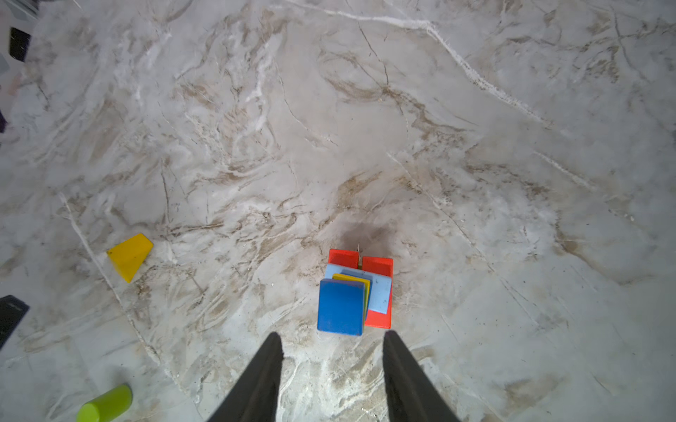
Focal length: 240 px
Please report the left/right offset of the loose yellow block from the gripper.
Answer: Laterally, the loose yellow block lies away from the gripper tips by 25.9 cm to the left.
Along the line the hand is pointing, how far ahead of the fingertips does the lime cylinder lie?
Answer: The along-axis distance from the fingertips to the lime cylinder works out to 8.8 cm.
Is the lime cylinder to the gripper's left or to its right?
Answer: In this image, the lime cylinder sits on the gripper's left.
